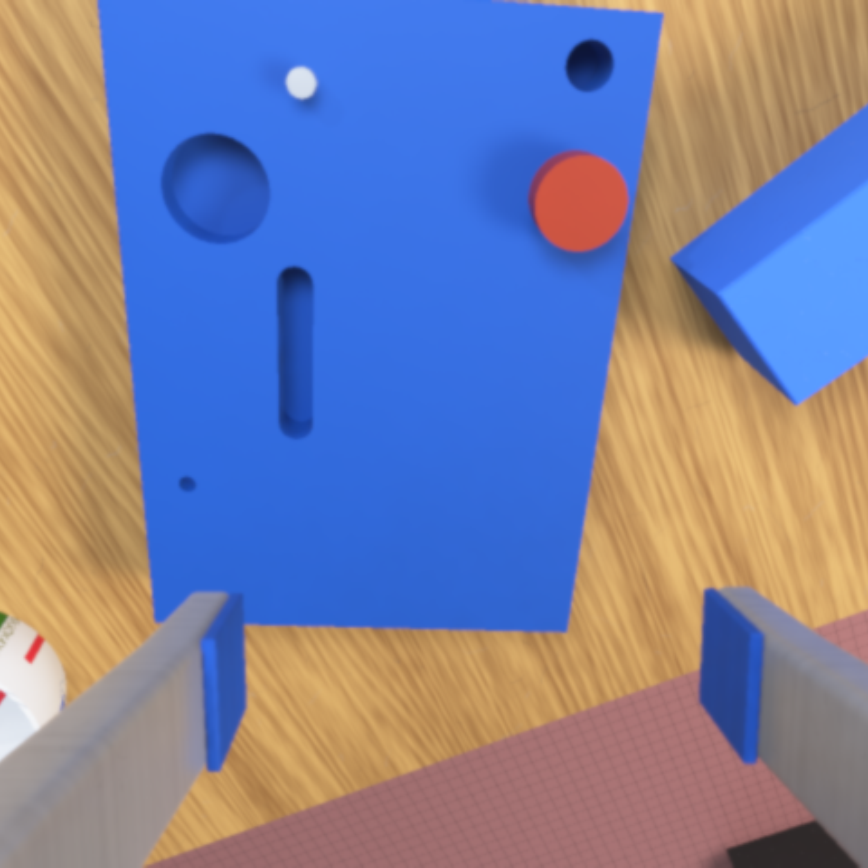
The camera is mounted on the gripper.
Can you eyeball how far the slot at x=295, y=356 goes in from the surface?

0.6 inches

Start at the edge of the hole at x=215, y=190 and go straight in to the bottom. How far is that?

0.5 inches

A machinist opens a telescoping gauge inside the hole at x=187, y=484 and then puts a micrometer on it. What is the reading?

0.2 inches

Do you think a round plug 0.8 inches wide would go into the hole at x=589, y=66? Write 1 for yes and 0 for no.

0

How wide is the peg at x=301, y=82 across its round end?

0.3 inches

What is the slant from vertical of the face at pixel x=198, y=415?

90 deg

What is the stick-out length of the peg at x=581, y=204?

0.5 inches

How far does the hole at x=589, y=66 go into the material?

0.8 inches

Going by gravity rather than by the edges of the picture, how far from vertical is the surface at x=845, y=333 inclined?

90 deg

